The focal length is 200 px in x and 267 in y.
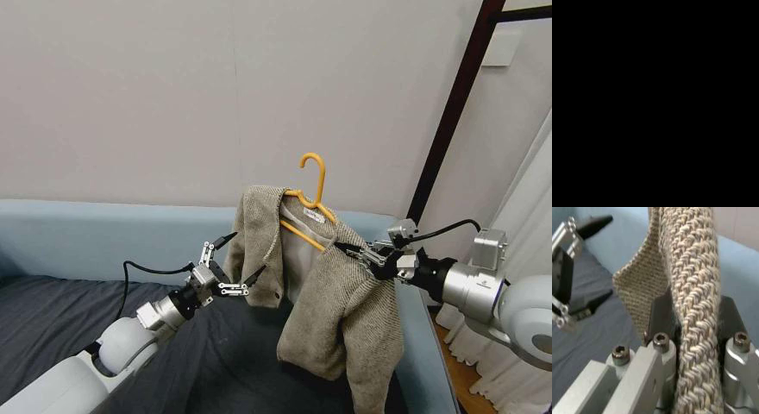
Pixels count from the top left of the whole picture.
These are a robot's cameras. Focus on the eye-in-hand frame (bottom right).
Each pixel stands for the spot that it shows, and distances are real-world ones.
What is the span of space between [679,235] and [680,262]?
0.042ft

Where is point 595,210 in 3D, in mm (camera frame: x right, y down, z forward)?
(-376, -476, 1282)

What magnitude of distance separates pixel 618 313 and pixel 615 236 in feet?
1.143

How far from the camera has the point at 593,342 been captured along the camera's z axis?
99.1 centimetres

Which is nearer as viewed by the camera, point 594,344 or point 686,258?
point 686,258

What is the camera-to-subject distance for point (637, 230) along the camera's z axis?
3.310 ft

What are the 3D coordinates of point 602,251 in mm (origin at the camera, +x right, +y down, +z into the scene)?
(-359, -301, 1381)

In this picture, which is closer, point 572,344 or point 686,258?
point 686,258

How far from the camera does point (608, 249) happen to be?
130.6cm

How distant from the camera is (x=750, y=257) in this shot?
654 mm

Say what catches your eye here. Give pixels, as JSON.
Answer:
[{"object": "knit fabric", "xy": [693, 271]}]

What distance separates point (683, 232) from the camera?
0.117 meters

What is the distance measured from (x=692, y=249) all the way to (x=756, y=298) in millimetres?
595

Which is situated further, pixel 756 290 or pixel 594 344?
pixel 594 344

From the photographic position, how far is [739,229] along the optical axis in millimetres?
709

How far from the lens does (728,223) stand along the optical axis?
731mm

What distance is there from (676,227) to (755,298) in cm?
59.5

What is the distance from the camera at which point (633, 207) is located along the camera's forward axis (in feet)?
3.316
